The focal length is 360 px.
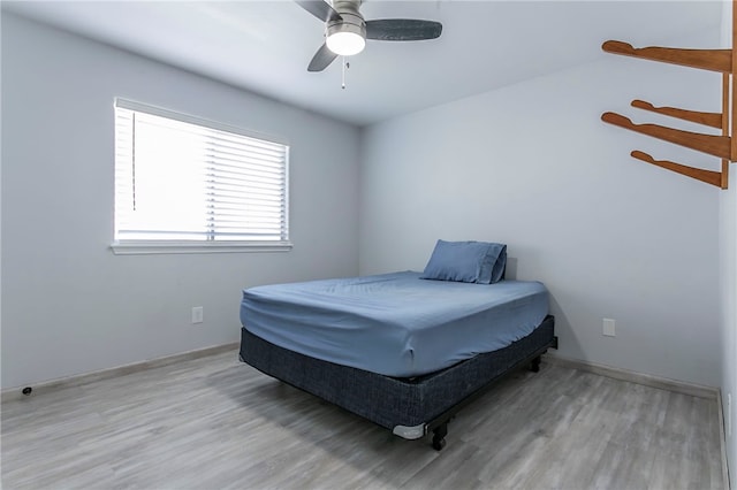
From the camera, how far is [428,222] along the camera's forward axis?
3.84 meters

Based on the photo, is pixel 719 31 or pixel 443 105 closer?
pixel 719 31

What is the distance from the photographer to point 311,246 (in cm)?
401

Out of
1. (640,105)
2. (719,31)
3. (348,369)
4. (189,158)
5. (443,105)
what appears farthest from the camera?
(443,105)

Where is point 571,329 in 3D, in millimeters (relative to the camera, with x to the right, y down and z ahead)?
(1627, 677, 2885)

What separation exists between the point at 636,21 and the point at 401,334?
96.3 inches

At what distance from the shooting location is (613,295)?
8.83 feet

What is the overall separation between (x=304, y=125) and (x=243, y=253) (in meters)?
1.53

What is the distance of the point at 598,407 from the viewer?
2.18 m

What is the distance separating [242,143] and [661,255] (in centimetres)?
351

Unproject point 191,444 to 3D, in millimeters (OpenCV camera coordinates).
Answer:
(-870, 983, 1773)

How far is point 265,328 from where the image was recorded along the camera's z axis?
227 centimetres

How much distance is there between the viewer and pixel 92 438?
1.81 meters

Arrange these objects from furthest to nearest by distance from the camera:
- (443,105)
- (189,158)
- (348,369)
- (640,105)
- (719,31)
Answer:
(443,105), (189,158), (719,31), (348,369), (640,105)

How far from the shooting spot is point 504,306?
2.23 m

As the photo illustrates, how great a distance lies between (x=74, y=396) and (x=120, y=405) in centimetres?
40

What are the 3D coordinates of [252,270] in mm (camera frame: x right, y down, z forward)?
(-1121, 251, 3490)

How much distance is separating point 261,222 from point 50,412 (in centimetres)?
207

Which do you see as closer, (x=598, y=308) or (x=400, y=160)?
(x=598, y=308)

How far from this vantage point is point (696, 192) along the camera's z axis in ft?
7.79

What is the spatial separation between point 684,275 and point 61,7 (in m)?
4.31

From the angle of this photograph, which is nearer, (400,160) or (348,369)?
(348,369)

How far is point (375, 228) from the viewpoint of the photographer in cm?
436
